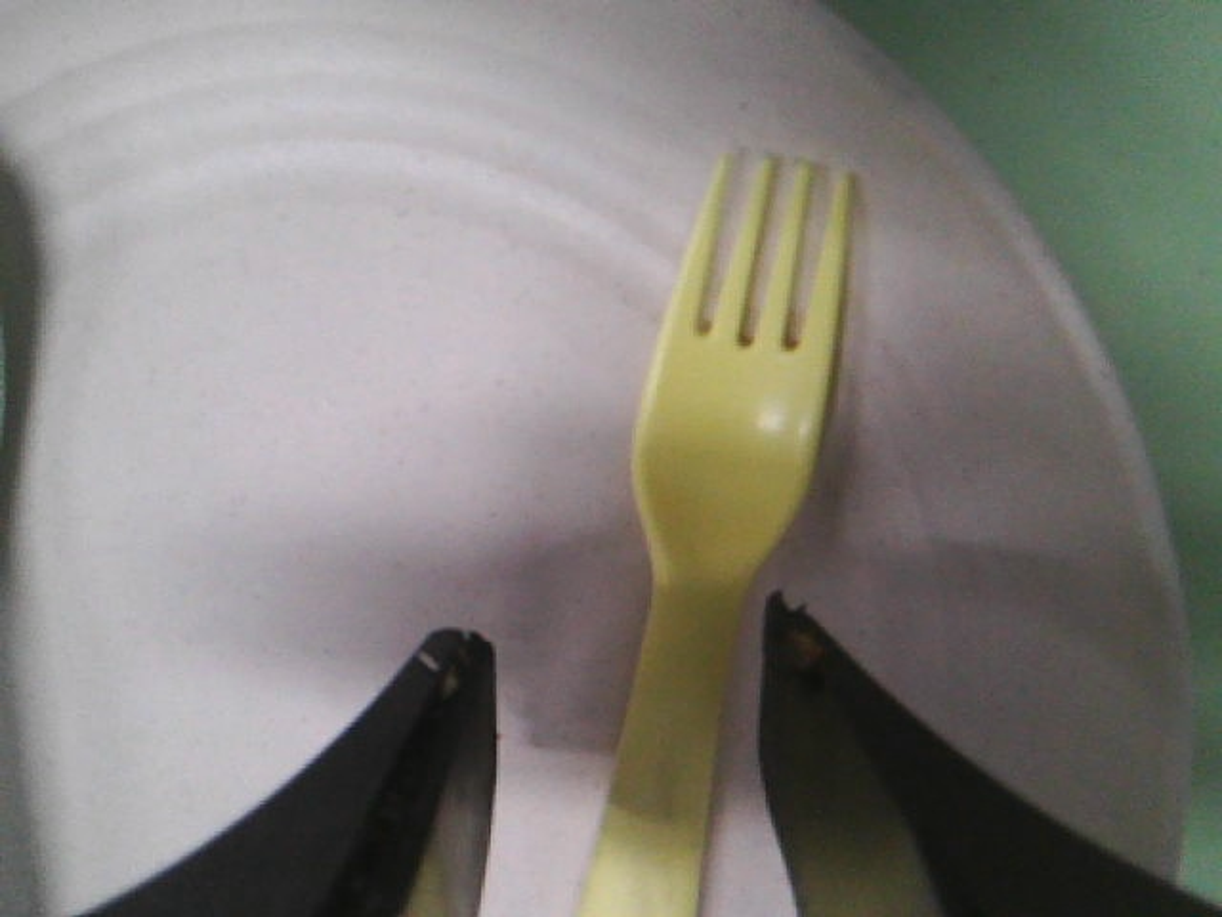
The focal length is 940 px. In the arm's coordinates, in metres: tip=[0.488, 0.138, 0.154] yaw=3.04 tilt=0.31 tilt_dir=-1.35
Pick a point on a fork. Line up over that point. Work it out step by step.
Fork: at (736, 402)
Spot straight below the gripper: (637, 660)
Gap right in the picture ≈ 0.014 m
Gap up in the picture ≈ 0.036 m
Picture right, in the arm's axes = (cos(yaw), sin(yaw)) = (cos(3.04), sin(3.04)) = (-0.995, 0.101)
Picture up, in the arm's axes = (-sin(yaw), cos(yaw)) = (-0.101, -0.995)
Move = gap right * picture right + gap up * picture up = 0.014 * (-0.995, 0.101) + 0.036 * (-0.101, -0.995) = (-0.018, -0.034) m
Goal = tip + move = (0.488, 0.138) + (-0.018, -0.034) = (0.470, 0.104) m
Length of the move = sqrt((-0.018)^2 + (-0.034)^2) = 0.038 m
Lined up before moving (within 0.02 m)? 0.038 >= 0.02, so no
